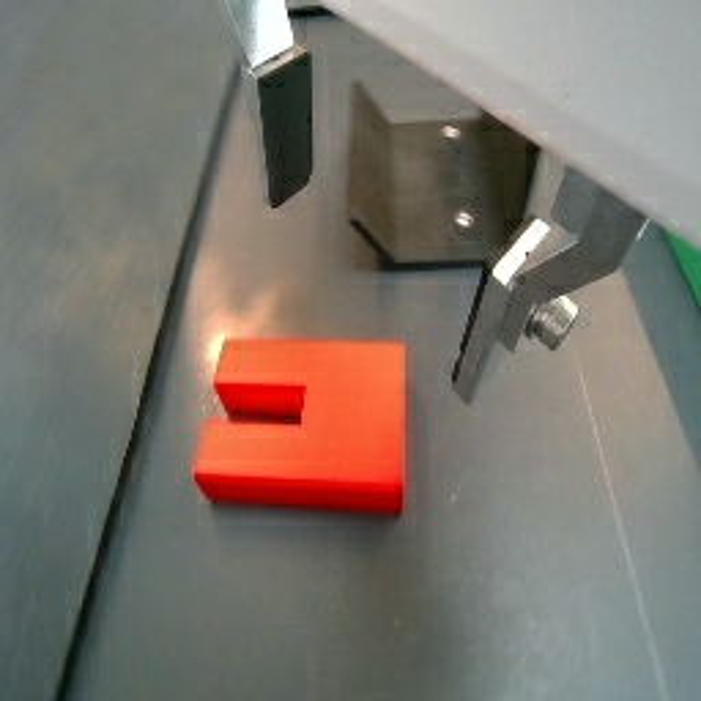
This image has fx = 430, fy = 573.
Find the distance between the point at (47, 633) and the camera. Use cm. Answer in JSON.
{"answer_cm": 18.4}
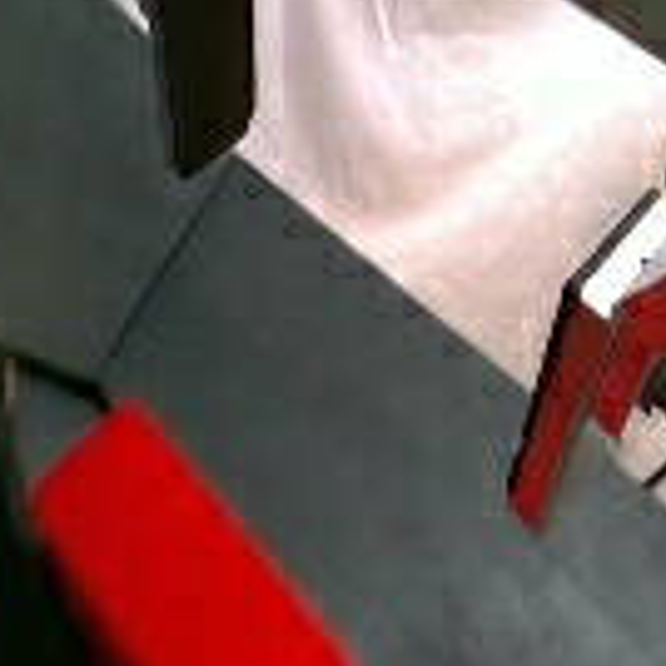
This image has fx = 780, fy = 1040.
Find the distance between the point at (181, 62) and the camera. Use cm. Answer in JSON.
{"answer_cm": 14.8}
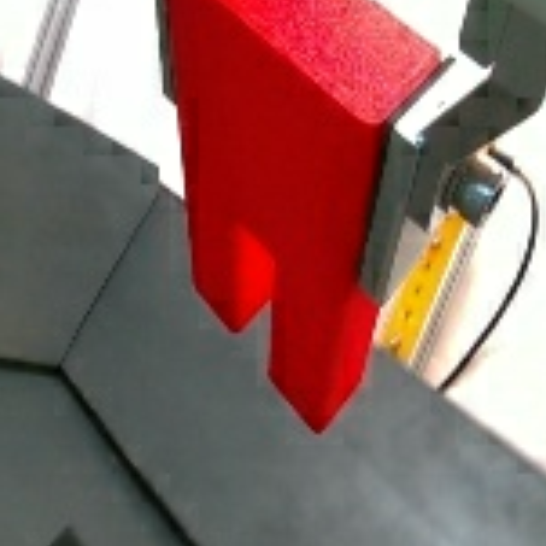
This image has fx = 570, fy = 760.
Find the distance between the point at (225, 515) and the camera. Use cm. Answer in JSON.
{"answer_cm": 40.1}
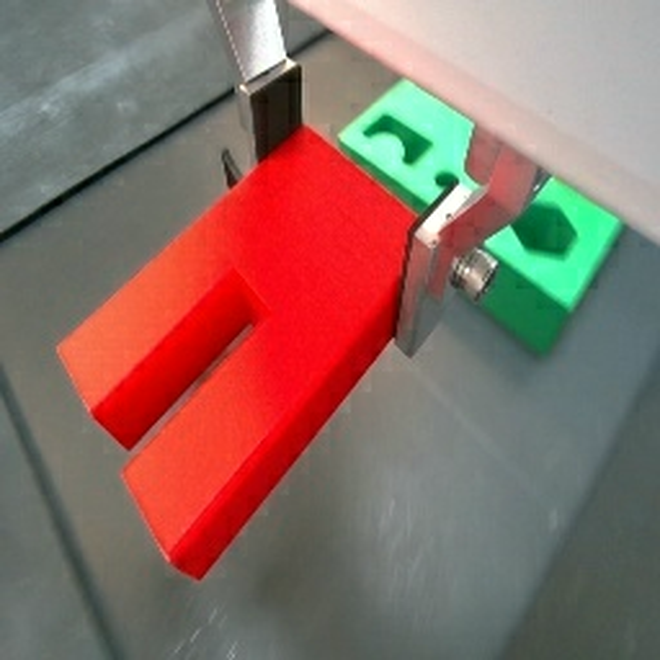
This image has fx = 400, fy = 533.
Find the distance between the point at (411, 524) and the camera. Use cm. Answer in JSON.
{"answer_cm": 27.0}
